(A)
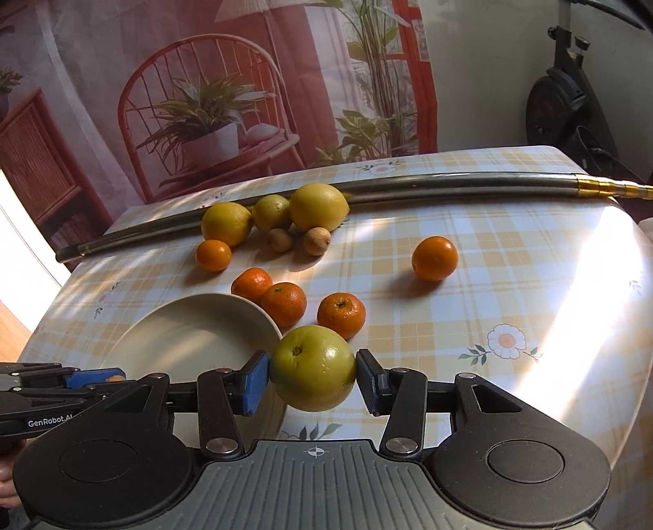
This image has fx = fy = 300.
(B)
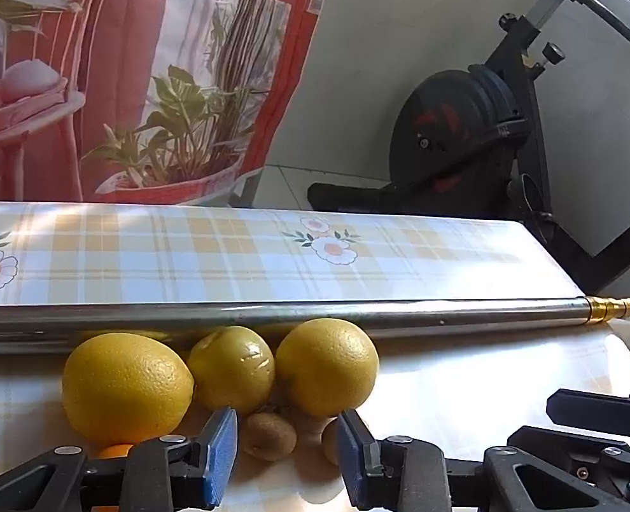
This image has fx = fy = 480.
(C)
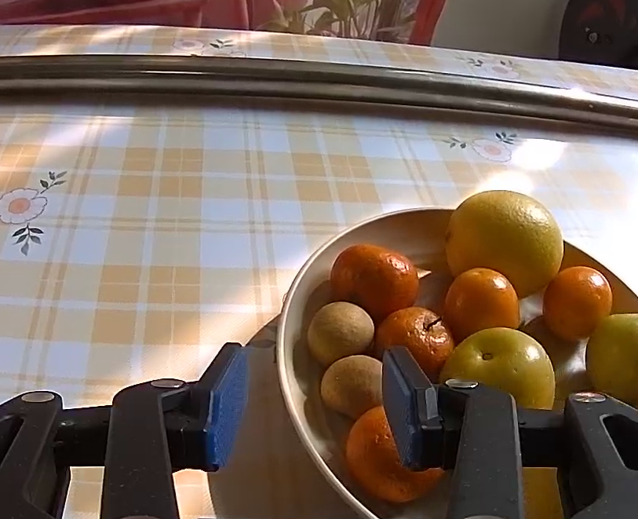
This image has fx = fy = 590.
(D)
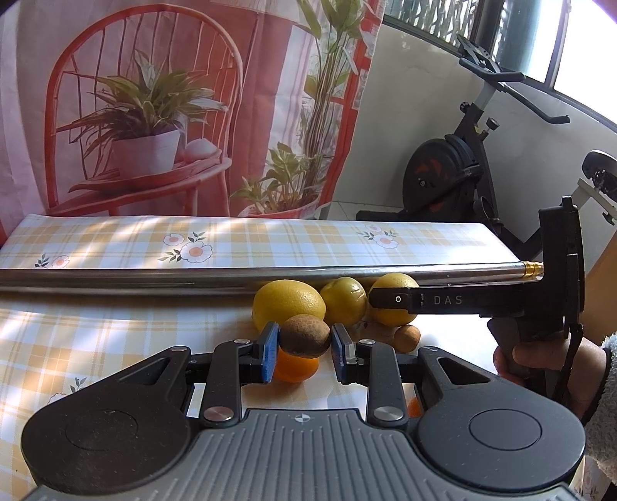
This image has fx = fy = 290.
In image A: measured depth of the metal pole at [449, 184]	0.304 m
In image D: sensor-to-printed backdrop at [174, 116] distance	0.458 m
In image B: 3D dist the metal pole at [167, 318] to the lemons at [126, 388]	0.064 m
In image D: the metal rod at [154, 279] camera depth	0.248 m
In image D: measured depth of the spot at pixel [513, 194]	1.024 m
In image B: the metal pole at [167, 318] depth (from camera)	0.247 m
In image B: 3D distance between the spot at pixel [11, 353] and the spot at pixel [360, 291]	0.252 m
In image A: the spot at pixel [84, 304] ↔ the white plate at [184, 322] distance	0.251 m
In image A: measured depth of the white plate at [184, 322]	0.271 m
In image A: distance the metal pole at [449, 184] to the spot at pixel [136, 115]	0.661 m
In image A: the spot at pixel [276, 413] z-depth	0.173 m
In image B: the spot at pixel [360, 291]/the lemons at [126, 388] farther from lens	The spot at pixel [360, 291]
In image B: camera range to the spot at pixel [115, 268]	0.303 m
